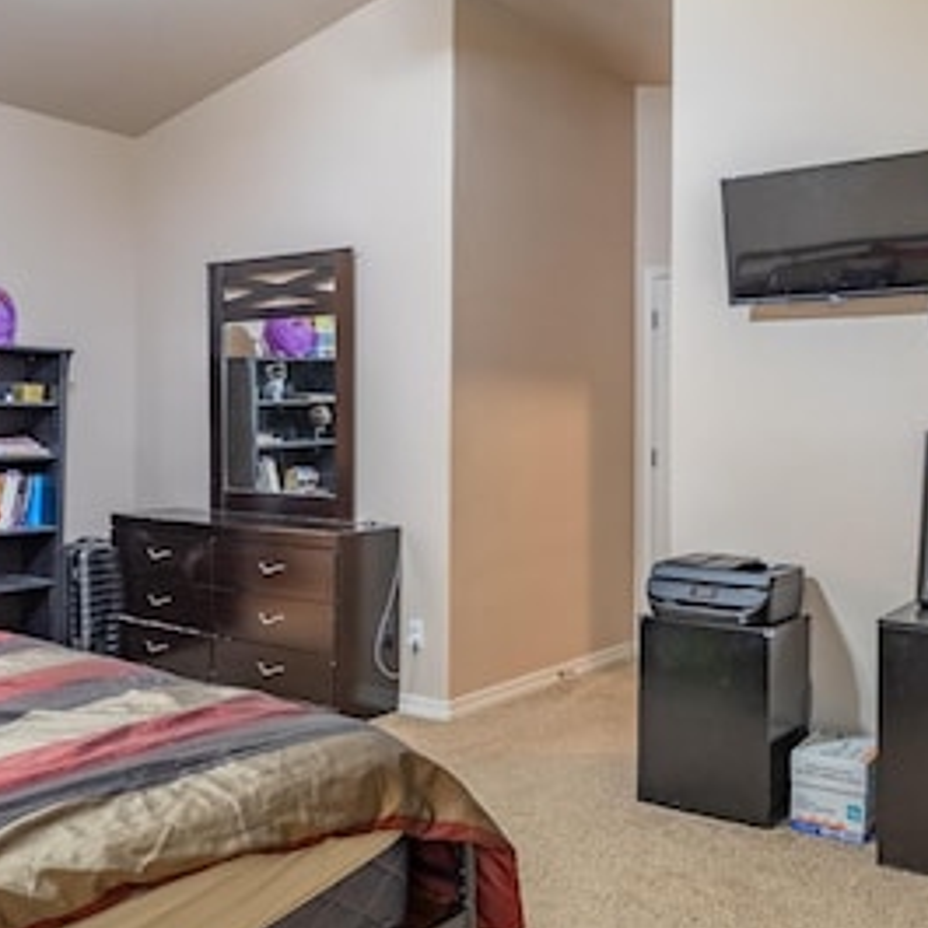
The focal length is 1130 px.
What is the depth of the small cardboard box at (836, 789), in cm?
330.1
